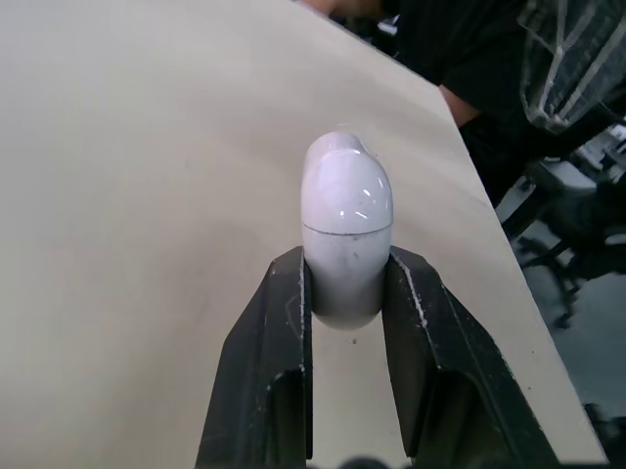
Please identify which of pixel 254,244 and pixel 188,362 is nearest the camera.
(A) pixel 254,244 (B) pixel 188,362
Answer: B
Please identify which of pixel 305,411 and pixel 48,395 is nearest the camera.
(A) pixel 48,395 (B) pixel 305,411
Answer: B
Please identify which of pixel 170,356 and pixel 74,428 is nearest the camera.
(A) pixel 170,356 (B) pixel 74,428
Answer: B
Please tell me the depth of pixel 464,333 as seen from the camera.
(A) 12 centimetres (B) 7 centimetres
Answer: B
